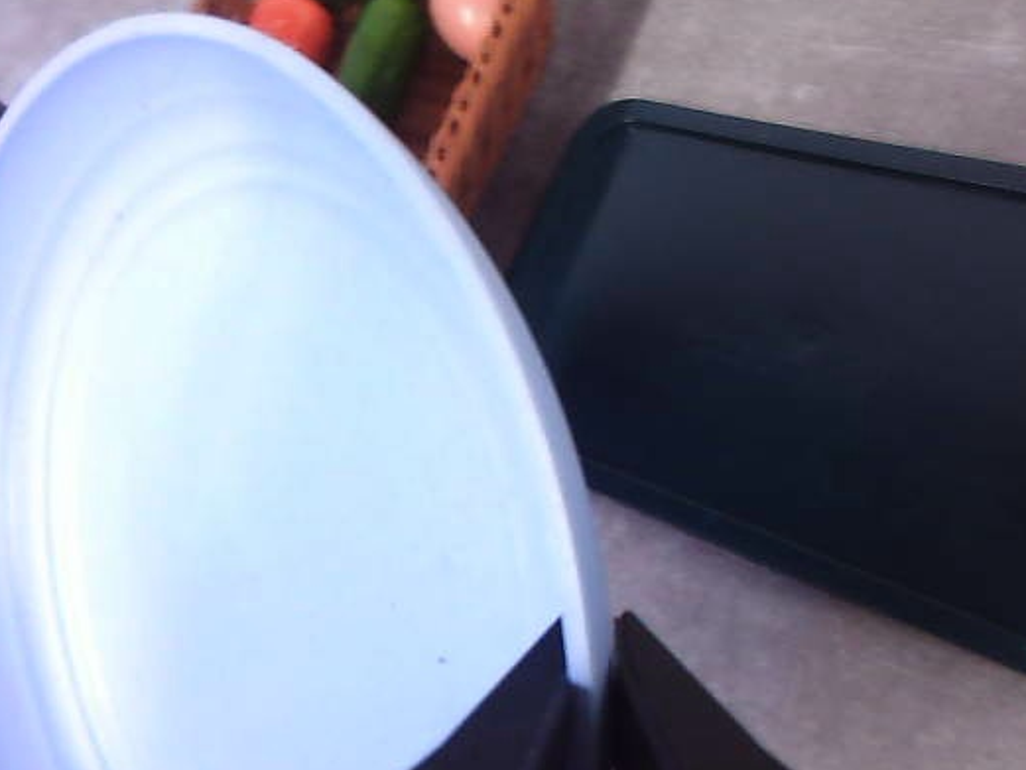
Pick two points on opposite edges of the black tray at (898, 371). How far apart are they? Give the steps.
True span ≈ 16.3 cm
Edges: (825, 583), (900, 148)
Apparent span = √((900 − 825)² + (583 − 148)²) = 441 px
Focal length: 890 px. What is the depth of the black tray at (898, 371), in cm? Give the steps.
Depth = focal length × true span / apparent span = 890 × 16.3 / 441 = 32.9 cm
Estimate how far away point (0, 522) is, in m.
0.21
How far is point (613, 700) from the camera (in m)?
0.10
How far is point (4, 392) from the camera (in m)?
0.20
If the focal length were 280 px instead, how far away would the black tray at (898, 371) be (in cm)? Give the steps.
Depth = focal length × true span / apparent span = 280 × 16.3 / 441 = 10.3 cm
